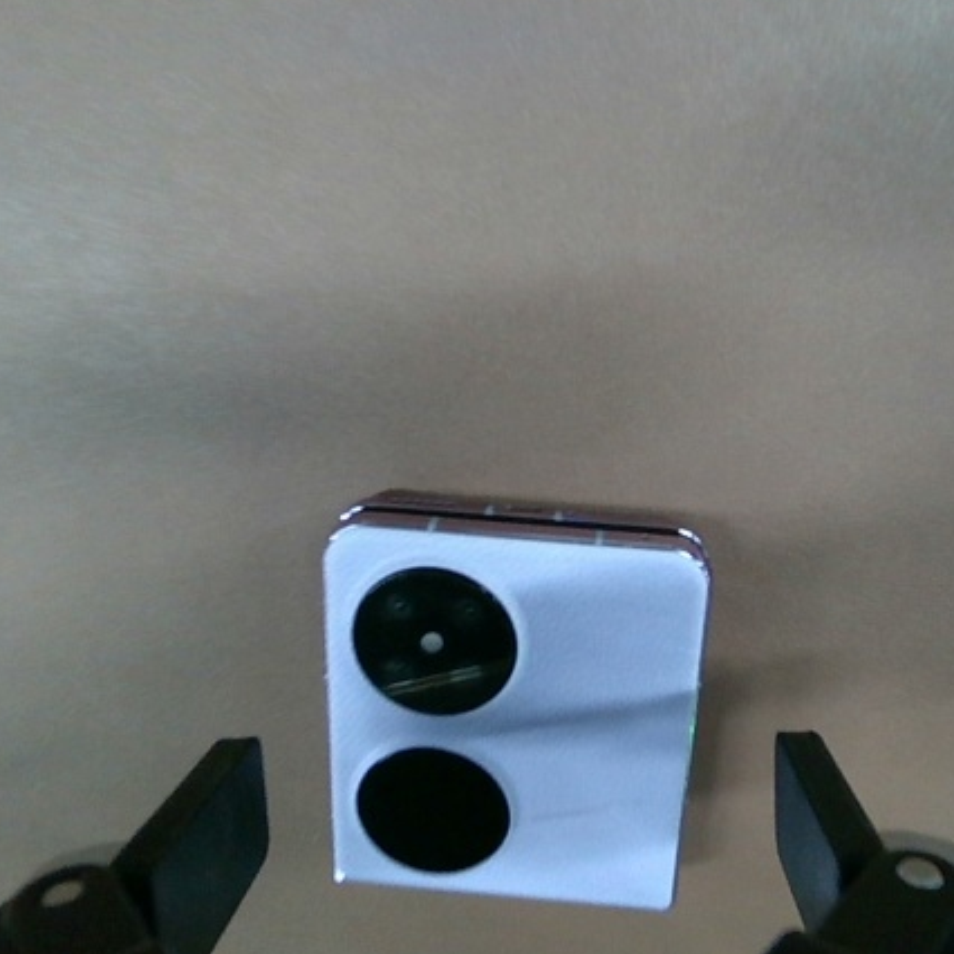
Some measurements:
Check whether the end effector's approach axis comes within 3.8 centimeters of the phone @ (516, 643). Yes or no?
yes
